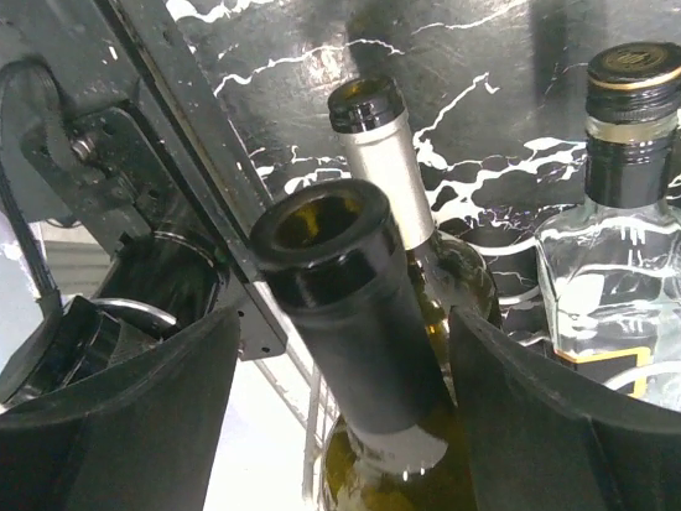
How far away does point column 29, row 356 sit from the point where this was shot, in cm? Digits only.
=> 18.3
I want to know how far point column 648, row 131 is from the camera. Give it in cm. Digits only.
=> 15.7
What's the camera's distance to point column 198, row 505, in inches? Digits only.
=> 4.4
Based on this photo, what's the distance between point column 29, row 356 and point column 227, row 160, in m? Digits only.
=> 0.131
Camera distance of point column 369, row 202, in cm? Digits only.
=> 9.6
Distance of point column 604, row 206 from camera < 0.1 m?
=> No.
